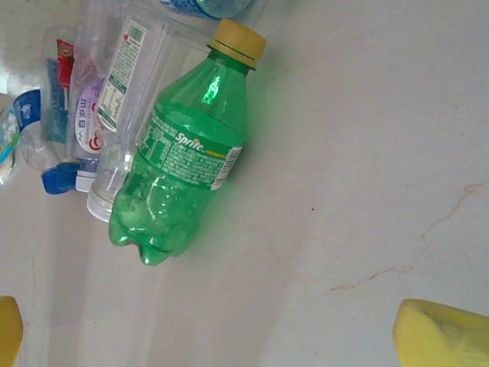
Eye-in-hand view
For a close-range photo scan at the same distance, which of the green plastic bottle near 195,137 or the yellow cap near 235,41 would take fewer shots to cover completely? The yellow cap.
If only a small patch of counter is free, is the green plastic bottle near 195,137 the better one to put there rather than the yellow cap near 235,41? No.
